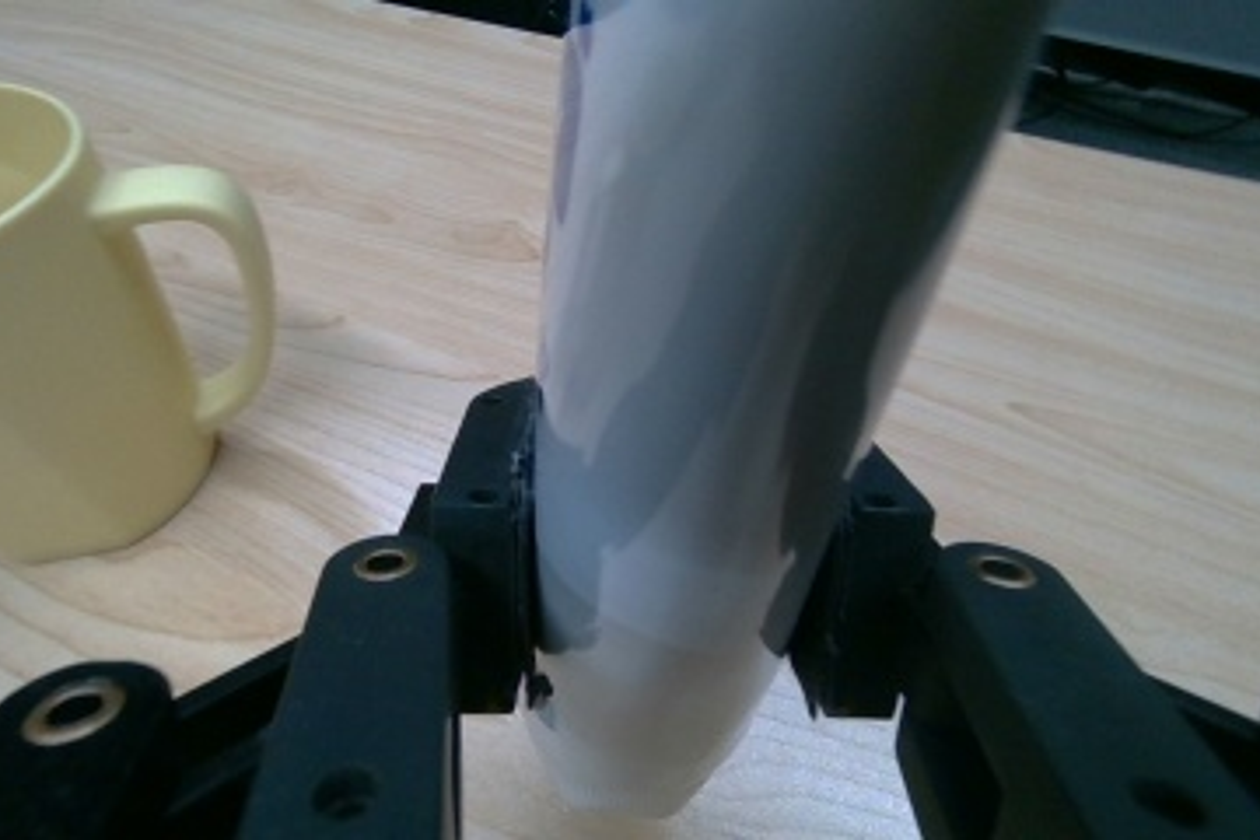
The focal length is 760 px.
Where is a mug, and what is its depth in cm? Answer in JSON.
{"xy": [33, 411], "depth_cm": 16.9}
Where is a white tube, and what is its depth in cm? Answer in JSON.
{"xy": [782, 124], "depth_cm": 4.5}
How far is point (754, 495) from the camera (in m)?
0.06
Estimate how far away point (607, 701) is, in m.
0.08
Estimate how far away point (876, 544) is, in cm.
7.5
